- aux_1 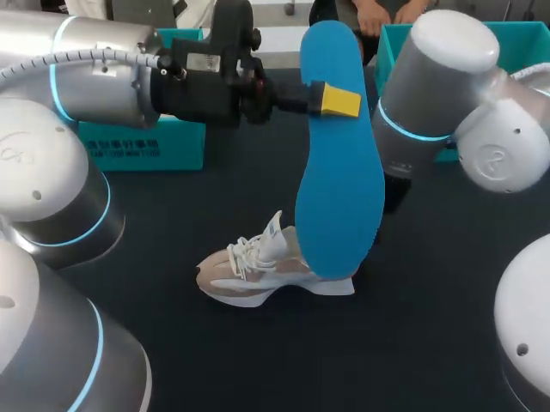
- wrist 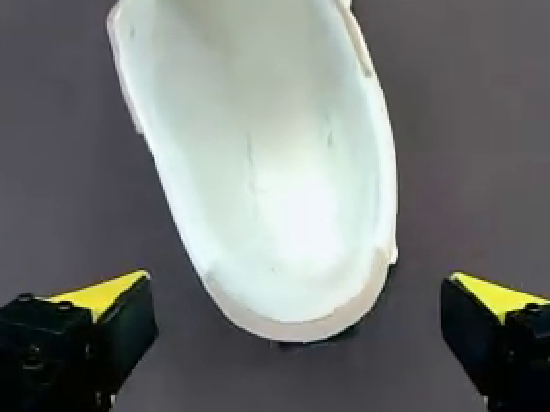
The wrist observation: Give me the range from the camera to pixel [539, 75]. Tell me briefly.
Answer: Roughly 208 mm.
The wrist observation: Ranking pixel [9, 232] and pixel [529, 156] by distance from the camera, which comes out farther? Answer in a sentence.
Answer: It would be pixel [9, 232].
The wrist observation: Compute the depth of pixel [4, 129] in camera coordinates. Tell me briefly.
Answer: Around 248 mm.
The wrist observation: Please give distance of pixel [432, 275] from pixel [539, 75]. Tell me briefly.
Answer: Somewhere around 142 mm.
